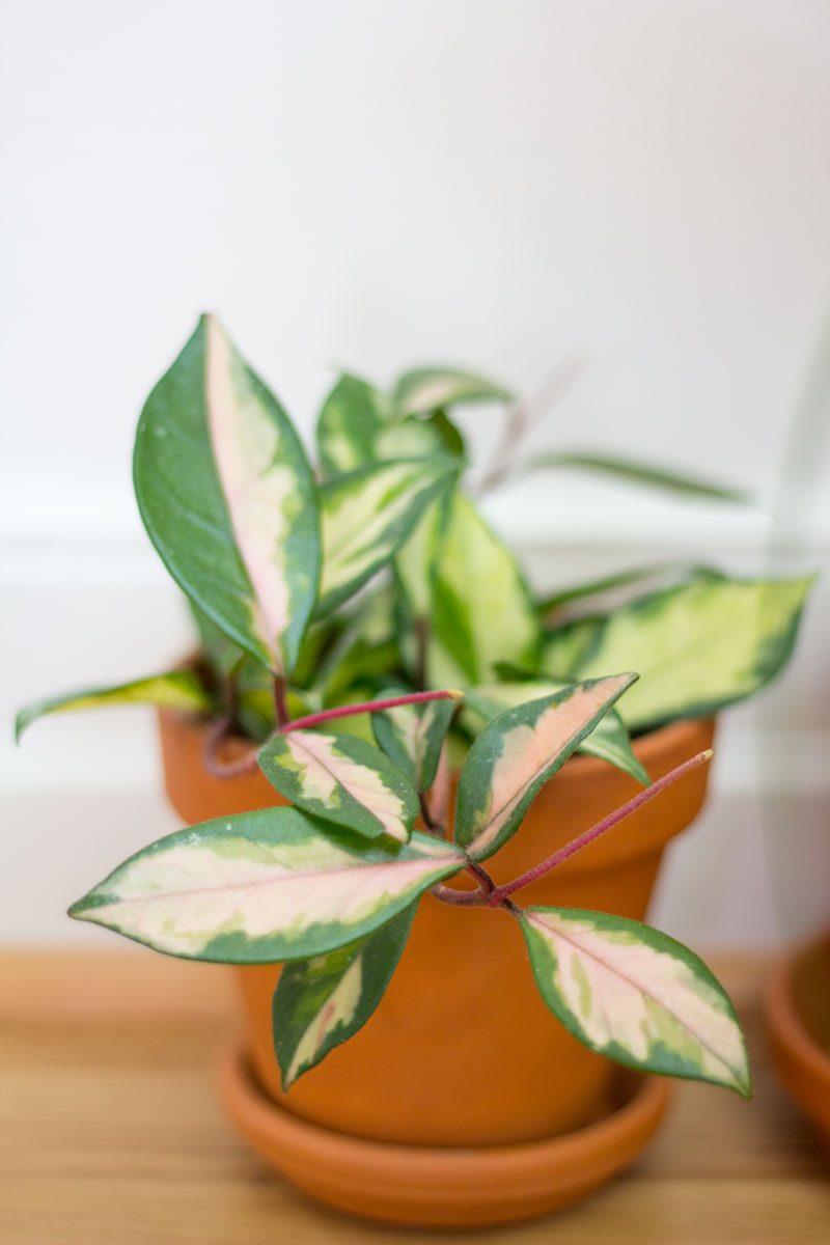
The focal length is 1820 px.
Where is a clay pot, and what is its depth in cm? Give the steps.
Location: (467, 967)
Edge pixels: (284, 1165), (713, 728)
Size in pixels = √((713 - 284)² + (1165 - 728)²) = 612 px
True size ≈ 11.7 cm
Distance from the camera = focal length · true size / size in pixels = 1820 · 11.7 / 612 = 34.8 cm
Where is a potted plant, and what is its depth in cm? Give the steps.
Location: (422, 802)
Edge pixels: (211, 316), (534, 1213)
Size in pixels = √((534 - 211)² + (1213 - 316)²) = 953 px
True size ≈ 17.6 cm
Distance from the camera = focal length · true size / size in pixels = 1820 · 17.6 / 953 = 33.6 cm
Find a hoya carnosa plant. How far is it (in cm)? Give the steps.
Location: (409, 565)
Edge pixels: (141, 497), (781, 659)
Size in pixels = √((781 - 141)² + (659 - 497)²) = 660 px
True size ≈ 12.9 cm
Distance from the camera = focal length · true size / size in pixels = 1820 · 12.9 / 660 = 35.6 cm
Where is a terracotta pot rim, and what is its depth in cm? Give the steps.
Location: (570, 768)
Edge pixels: (163, 712), (712, 720)
Size in pixels = √((712 - 163)² + (720 - 712)²) = 549 px
True size ≈ 10.5 cm
Distance from the camera = focal length · true size / size in pixels = 1820 · 10.5 / 549 = 34.8 cm
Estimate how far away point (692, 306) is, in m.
0.45
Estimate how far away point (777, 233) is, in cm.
44.1
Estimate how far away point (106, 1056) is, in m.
0.43
